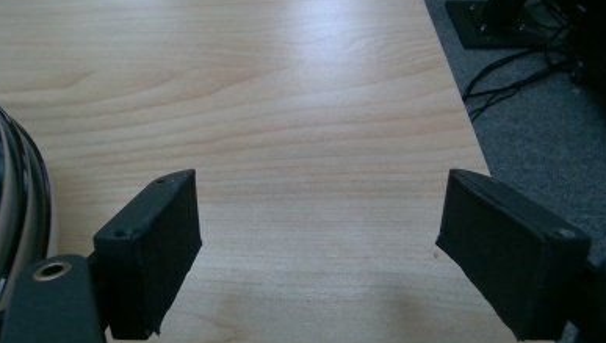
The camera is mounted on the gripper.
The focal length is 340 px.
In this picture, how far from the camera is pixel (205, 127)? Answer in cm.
Approximately 16.5 cm
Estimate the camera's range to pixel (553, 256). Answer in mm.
Approximately 64 mm
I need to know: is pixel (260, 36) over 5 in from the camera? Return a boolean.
True
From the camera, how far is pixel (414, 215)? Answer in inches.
Approximately 5.4 in
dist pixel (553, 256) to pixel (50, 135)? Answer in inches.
Approximately 7.9 in
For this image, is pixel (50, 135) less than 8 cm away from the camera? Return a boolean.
False
